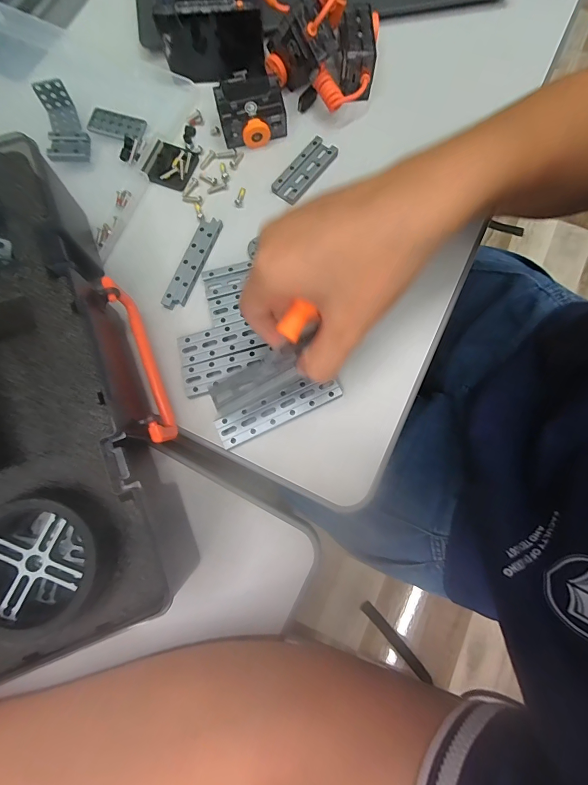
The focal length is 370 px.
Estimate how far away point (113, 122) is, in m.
0.32
